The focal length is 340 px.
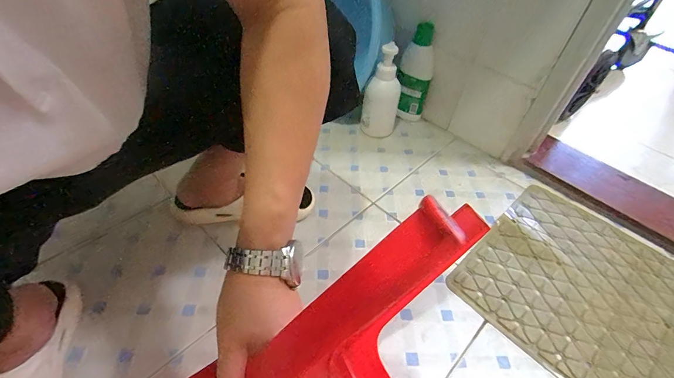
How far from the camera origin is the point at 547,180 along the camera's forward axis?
0.819 metres

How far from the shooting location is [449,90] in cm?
91.0

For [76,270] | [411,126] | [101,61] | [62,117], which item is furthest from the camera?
[411,126]

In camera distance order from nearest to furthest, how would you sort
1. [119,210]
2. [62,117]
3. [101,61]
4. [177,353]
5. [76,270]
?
[62,117] < [101,61] < [177,353] < [76,270] < [119,210]

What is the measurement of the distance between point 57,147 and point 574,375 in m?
0.695

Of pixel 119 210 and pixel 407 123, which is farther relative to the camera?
pixel 407 123

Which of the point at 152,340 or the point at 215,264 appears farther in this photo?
the point at 215,264

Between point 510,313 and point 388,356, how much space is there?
0.227 metres

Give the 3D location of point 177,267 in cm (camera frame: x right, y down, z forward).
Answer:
(-28.5, 14.1, 61.5)

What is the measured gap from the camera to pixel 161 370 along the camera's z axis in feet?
1.641

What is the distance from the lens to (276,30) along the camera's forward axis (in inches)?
10.41

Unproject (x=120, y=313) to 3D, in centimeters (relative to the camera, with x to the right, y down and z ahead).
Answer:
(-34.3, 19.7, 54.4)

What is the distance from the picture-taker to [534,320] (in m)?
0.578

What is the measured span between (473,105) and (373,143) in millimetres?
273

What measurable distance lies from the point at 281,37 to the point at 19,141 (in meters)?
0.180

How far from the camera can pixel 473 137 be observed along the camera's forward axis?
2.955ft

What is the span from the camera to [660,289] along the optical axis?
62.1 centimetres

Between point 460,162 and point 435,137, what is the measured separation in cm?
10.8

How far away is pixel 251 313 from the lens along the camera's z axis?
0.274 metres

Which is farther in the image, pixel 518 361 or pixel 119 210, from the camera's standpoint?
pixel 119 210

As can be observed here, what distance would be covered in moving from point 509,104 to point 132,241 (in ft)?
2.825

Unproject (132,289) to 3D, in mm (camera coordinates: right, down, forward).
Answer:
(-344, 169, 578)

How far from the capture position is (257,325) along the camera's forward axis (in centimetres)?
27.2
